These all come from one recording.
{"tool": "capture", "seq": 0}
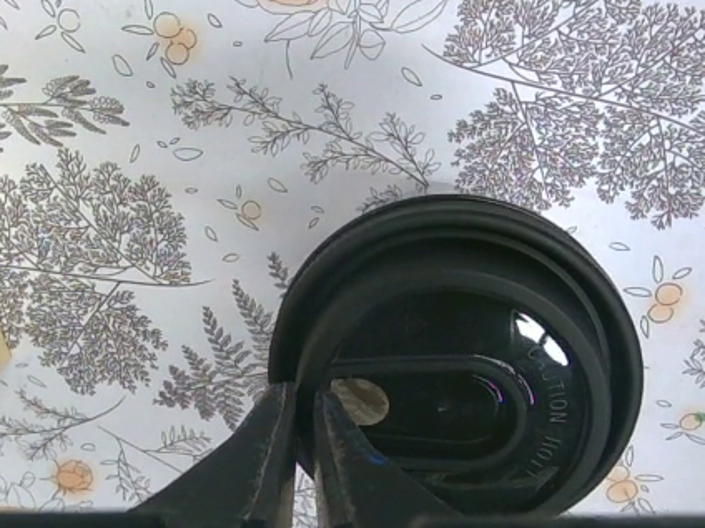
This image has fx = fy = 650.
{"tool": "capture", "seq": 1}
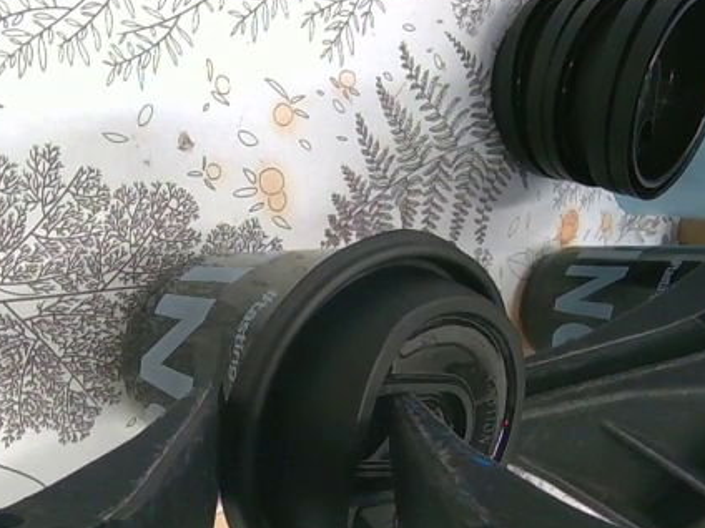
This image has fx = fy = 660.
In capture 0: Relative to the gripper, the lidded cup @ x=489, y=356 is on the right.
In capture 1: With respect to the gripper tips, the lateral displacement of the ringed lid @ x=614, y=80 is 11.7cm to the right.
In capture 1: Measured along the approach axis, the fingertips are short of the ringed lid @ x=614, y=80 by 15.0cm.
